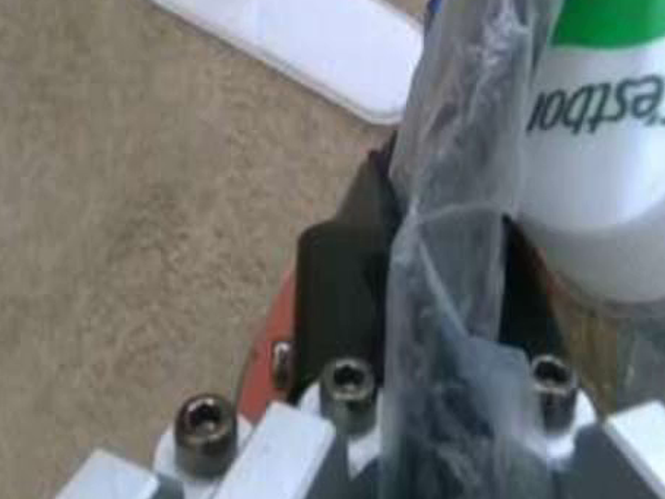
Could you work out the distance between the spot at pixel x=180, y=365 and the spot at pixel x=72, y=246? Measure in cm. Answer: about 8.9 centimetres
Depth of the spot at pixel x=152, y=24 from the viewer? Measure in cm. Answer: about 50.8 centimetres
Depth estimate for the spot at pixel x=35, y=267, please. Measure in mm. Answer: about 430 millimetres
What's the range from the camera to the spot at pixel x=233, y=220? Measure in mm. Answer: about 463 millimetres
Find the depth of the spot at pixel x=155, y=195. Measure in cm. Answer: about 46.0 centimetres
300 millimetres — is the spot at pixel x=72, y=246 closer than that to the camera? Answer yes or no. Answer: no
